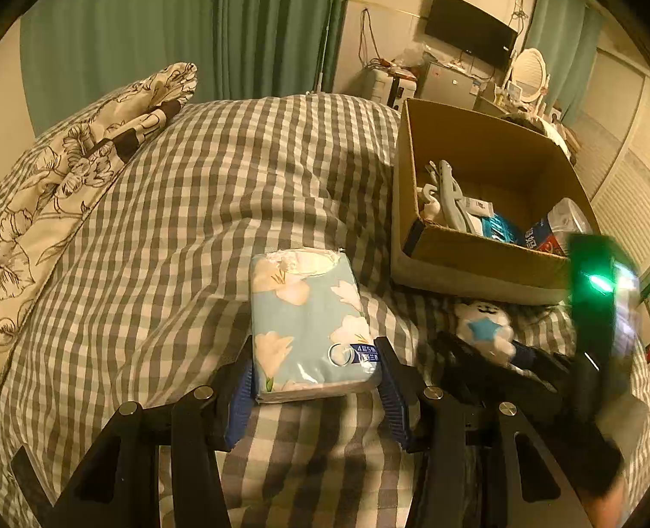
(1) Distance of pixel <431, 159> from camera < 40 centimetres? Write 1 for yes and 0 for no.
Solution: 1
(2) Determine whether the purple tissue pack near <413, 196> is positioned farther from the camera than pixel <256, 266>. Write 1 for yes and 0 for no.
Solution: I don't see the purple tissue pack anywhere in the frame.
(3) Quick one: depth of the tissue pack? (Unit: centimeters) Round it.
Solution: 11 centimetres.
